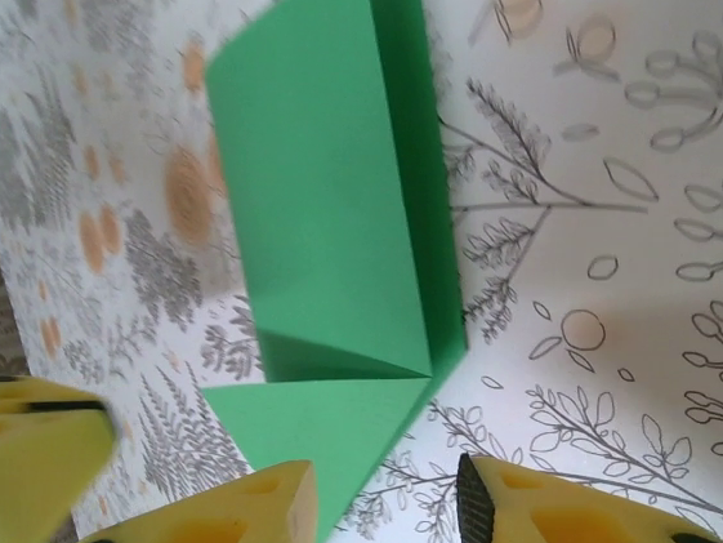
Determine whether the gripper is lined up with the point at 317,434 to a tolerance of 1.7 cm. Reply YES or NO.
NO
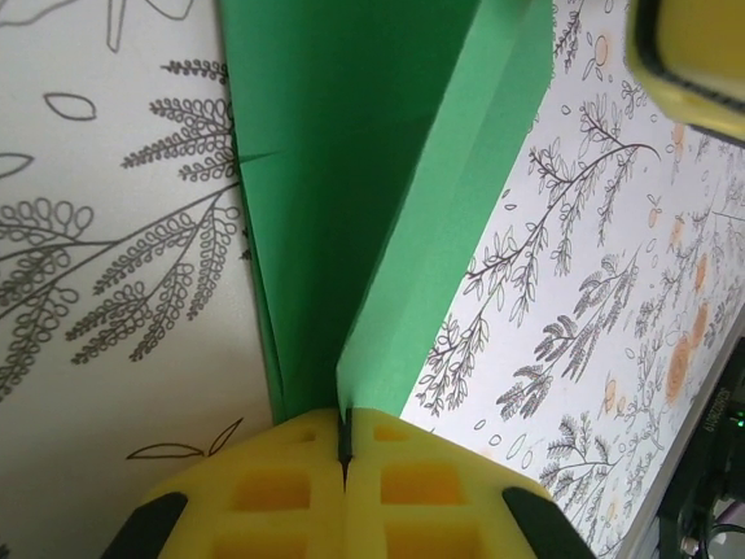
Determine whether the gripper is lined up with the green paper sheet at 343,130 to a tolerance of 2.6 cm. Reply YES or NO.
NO
